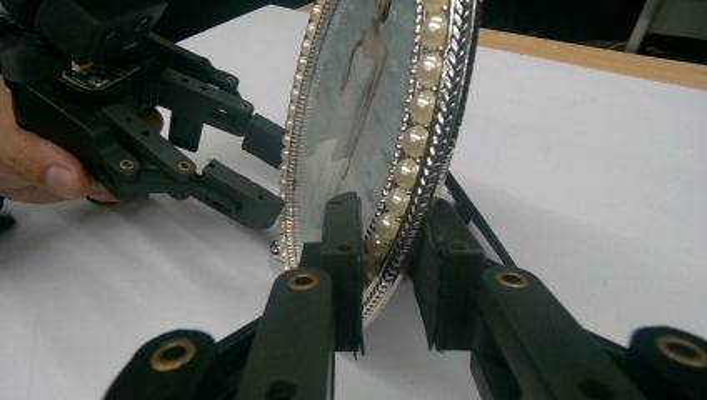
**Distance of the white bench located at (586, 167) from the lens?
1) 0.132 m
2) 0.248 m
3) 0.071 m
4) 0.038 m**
2

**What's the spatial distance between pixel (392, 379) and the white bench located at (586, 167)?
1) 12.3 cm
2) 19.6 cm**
2

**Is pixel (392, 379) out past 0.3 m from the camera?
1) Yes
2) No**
2

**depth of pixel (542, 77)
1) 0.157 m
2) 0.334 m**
2

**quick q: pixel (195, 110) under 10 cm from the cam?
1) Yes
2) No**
2

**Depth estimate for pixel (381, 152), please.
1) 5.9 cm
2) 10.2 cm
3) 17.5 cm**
2

